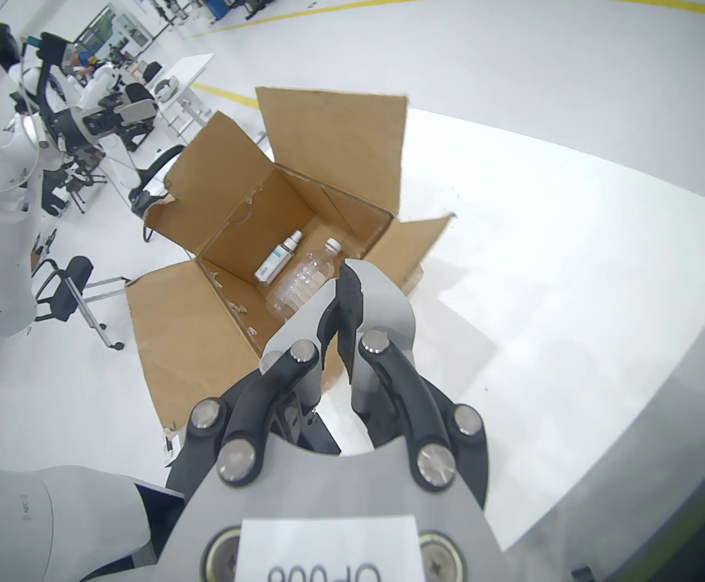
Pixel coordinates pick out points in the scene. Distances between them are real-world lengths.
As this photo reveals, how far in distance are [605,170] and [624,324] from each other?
0.235 m

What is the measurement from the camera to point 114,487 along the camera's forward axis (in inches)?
17.79

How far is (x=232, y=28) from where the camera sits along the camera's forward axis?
418.3 centimetres

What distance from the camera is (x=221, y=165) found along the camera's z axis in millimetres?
449

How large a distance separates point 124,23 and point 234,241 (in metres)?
7.410

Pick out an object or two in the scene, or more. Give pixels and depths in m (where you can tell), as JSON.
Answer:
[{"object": "clear bottle", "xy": [302, 279]}, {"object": "spray bottle", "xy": [277, 257], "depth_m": 0.565}]

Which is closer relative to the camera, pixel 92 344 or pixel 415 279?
pixel 415 279

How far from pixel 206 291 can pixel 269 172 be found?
0.245m

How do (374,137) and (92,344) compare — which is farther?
(92,344)

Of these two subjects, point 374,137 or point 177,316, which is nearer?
point 374,137

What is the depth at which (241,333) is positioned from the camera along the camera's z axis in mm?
355

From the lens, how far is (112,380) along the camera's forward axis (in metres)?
1.766

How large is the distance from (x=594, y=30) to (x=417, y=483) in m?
2.162

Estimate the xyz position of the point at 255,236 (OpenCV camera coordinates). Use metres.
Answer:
(-0.173, -0.096, 0.540)

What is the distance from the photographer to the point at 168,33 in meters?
4.960

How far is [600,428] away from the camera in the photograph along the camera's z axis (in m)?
0.267

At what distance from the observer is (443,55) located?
157.6cm

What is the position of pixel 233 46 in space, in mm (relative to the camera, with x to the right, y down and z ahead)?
(-1554, -3520, 3696)
